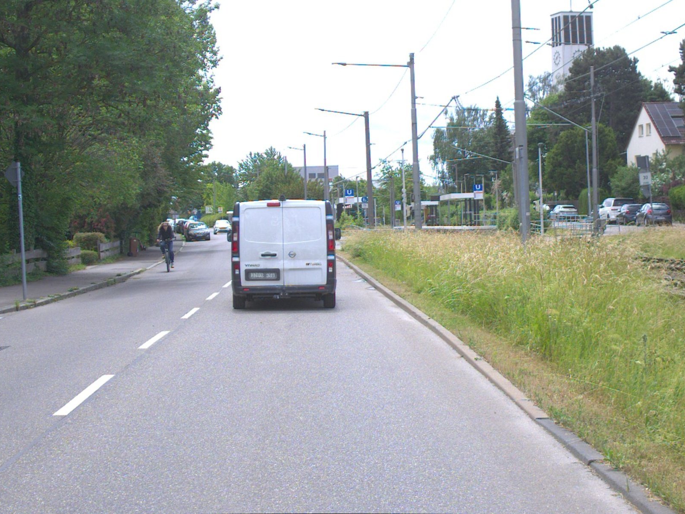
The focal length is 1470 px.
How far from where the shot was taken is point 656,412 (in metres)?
10.6

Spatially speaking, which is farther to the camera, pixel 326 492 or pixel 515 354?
pixel 515 354

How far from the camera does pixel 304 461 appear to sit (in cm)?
934

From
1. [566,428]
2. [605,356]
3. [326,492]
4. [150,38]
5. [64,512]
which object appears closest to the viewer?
[64,512]

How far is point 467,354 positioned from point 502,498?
26.9 ft

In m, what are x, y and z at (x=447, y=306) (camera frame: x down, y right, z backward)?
(0.80, 1.69, -23.64)

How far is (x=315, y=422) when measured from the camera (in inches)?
440

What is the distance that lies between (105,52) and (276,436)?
30878mm

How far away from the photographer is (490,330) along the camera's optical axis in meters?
18.8

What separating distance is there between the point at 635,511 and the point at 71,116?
3720 cm

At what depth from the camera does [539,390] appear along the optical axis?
40.2 ft

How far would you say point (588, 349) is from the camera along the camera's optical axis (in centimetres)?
1356

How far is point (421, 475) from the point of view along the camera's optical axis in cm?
887

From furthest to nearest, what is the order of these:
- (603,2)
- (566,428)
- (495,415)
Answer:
(603,2), (495,415), (566,428)

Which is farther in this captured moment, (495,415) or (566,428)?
(495,415)

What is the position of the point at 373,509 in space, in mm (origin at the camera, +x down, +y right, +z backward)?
(1333, 162, -7805)

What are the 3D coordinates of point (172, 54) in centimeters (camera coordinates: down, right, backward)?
(-588, -497, -4281)

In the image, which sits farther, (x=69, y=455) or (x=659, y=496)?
(x=69, y=455)

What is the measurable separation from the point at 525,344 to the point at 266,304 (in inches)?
438

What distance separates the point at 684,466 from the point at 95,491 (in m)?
3.48

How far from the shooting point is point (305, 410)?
11.8 metres

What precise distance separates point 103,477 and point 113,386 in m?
4.98

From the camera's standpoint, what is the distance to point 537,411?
11439mm
